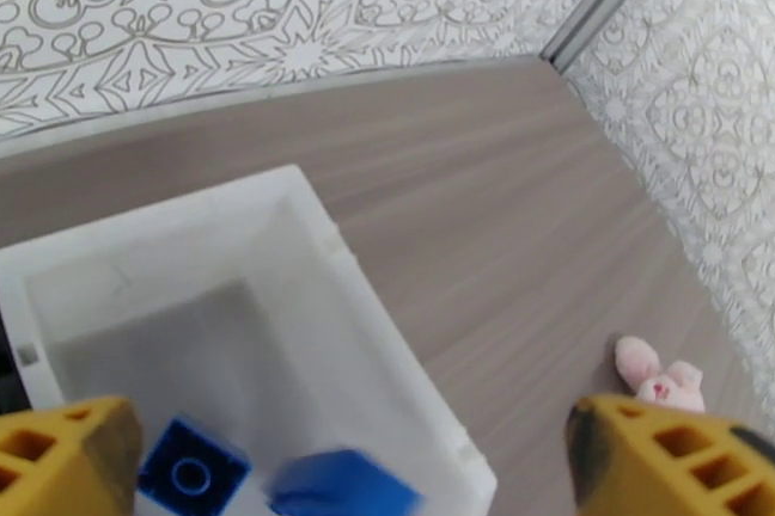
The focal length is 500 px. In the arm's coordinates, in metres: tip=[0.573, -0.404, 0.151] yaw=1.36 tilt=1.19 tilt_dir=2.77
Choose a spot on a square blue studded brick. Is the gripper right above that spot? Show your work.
Square blue studded brick: pixel (191, 472)
Spot straight below the gripper: (259, 472)
Error right in the image ≈ -0.023 m
Error up in the image ≈ -0.003 m
Image right, in the arm's axes = (cos(yaw), sin(yaw)) = (cos(1.36), sin(1.36)) = (0.209, 0.978)
Image up, in the arm's axes = (-sin(yaw), cos(yaw)) = (-0.978, 0.209)
Move = error right × image right + error up × image up = -0.023 × (0.209, 0.978) + (-0.003) × (-0.978, 0.209) = (-0.002, -0.023) m
Target = tip + move = (0.573, -0.404) + (-0.002, -0.023) = (0.571, -0.427) m
Distance to move = √((-0.002)² + (-0.023)²) = 0.023 m
Lined up (within 0.02 m)? 0.023 ≥ 0.02, so no
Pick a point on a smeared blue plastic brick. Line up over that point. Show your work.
Smeared blue plastic brick: pixel (346, 496)
Spot straight below the gripper: (259, 472)
Error right in the image ≈ 0.018 m
Error up in the image ≈ -0.009 m
Image right, in the arm's axes = (cos(yaw), sin(yaw)) = (cos(1.36), sin(1.36)) = (0.209, 0.978)
Image up, in the arm's axes = (-sin(yaw), cos(yaw)) = (-0.978, 0.209)
Move = error right × image right + error up × image up = 0.018 × (0.209, 0.978) + (-0.009) × (-0.978, 0.209) = (0.013, 0.016) m
Target = tip + move = (0.573, -0.404) + (0.013, 0.016) = (0.586, -0.388) m
Distance to move = √(0.013² + 0.016²) = 0.021 m
Lined up to begin with (within 0.02 m)? 0.021 ≥ 0.02, so no
